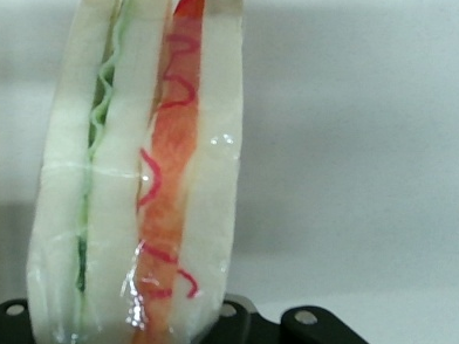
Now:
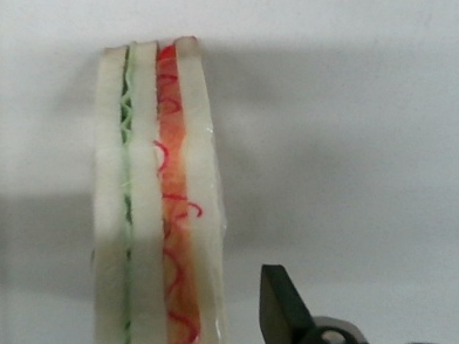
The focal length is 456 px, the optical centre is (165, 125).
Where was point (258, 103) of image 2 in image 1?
[337, 74]
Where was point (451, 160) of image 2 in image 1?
out of view
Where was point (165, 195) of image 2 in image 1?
moved
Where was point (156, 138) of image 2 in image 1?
moved
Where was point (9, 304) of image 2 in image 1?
hidden
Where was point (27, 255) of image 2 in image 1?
hidden
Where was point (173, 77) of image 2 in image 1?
moved
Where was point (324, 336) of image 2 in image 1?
on the gripper
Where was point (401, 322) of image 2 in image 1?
out of view
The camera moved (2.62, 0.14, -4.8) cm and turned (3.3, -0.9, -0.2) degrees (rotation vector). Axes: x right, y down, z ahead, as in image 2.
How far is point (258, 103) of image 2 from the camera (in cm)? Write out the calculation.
In image 1: (337, 74)
Lens distortion: small
With the camera's turn undone = (337, 74) rotated by (-3.3, 0.9, 0.2) degrees = (345, 101)
Disparity in x = 345 - 258 = 87 px
Pixels from centre = 345 - 165 = 180 px
Depth = (focal length · move right - pixels from centre · move ahead) / disparity = (456 · 2.62 - 180 · (-4.8)) / 87 = (1194.72 - (-864)) / 87 = 2058.72 / 87 = 23.7 cm
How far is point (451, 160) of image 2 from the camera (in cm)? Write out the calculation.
In image 1: out of view, so can't triangulate
Depth ≈ 24.9 cm
